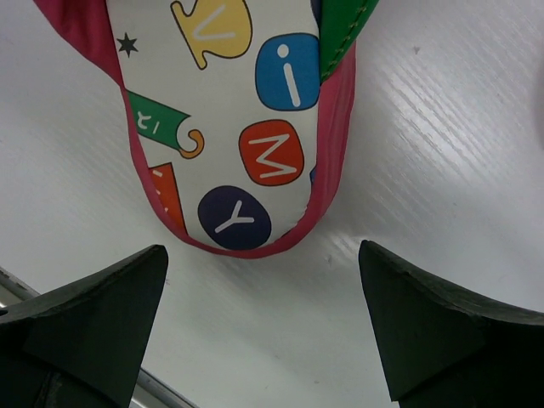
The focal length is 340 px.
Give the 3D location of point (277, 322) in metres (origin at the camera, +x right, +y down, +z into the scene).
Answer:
(0.002, 0.065, 0.188)

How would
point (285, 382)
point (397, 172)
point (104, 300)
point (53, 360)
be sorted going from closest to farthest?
point (53, 360), point (104, 300), point (397, 172), point (285, 382)

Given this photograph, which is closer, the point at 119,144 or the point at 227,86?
the point at 227,86

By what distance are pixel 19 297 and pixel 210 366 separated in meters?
0.127

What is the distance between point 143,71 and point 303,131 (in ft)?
0.178

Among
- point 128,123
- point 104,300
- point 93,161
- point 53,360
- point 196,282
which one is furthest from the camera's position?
point 196,282

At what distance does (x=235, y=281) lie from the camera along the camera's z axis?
0.181m

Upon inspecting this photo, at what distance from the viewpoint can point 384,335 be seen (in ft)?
0.382

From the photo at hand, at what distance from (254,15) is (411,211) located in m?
0.103

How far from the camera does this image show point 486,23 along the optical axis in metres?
0.117

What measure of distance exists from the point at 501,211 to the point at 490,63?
62 millimetres

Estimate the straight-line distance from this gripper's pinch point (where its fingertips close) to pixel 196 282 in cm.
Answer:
5.7

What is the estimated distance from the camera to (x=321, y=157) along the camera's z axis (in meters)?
0.112

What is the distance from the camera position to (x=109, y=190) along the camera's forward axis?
0.170m

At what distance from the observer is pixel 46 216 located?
0.183m

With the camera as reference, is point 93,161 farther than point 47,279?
No

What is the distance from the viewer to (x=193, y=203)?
0.122 metres

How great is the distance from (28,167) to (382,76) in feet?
0.579

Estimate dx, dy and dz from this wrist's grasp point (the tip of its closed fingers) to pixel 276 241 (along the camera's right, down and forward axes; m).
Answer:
(0.006, -0.006, -0.025)

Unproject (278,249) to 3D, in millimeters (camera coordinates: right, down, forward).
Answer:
(2, 16, 129)

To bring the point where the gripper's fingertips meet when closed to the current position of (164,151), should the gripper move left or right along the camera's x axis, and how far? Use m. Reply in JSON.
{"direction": "left", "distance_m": 0.033}

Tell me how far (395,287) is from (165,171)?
0.087m

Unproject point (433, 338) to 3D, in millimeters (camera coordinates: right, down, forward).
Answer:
(38, 32, 80)

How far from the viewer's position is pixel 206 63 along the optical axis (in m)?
0.102

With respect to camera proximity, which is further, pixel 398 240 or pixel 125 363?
pixel 398 240

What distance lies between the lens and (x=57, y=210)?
180mm

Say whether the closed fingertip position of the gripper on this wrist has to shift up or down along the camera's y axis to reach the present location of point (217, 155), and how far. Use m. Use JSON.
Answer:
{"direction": "up", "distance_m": 0.036}
